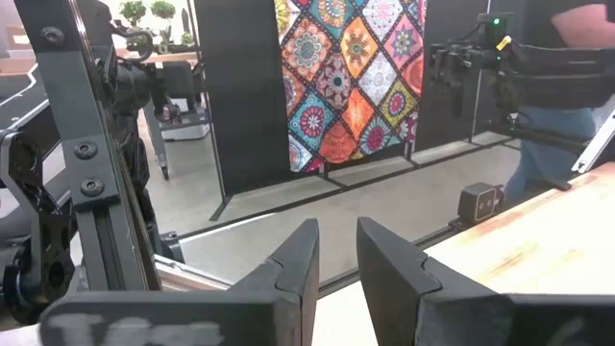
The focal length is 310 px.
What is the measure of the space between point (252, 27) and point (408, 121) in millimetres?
1600

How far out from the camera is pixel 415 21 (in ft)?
7.911

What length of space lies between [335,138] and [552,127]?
1693 mm

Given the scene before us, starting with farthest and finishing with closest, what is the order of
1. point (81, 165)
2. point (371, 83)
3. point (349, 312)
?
point (371, 83), point (349, 312), point (81, 165)

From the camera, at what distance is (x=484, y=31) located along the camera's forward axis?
2.524 feet

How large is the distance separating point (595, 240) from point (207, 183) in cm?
256.2

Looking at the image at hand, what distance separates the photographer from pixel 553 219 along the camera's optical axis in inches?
18.28

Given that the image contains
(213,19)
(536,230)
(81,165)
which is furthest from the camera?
(213,19)

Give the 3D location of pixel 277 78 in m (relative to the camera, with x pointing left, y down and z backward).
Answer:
(0.199, -0.634, -2.040)

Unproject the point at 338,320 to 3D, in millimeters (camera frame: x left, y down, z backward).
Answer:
(-32, 152, -323)

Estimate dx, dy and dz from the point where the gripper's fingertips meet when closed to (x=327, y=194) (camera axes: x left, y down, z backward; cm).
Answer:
(-14.2, 13.4, -233.1)

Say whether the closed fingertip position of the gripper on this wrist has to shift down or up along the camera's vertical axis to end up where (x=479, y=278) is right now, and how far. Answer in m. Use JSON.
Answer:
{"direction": "down", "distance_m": 0.103}

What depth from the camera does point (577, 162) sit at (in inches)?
24.89

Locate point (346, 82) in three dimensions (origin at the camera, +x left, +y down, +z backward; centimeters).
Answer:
(-28.3, -67.7, -227.0)

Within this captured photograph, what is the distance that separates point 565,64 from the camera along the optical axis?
71.8 cm

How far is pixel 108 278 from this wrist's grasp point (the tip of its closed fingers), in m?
0.104

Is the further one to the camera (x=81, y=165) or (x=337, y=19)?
(x=337, y=19)

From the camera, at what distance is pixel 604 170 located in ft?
2.003

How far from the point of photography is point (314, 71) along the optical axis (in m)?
2.122

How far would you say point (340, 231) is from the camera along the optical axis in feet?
6.535

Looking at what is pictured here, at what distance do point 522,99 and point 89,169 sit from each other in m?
0.937

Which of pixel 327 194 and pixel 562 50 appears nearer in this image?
pixel 562 50

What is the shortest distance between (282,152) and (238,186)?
411 millimetres

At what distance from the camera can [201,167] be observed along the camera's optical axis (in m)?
2.940

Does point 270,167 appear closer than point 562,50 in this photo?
No

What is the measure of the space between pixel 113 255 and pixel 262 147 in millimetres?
2095

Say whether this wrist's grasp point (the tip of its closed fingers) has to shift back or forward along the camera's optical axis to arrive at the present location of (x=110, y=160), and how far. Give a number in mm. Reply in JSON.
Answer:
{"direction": "forward", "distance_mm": 38}
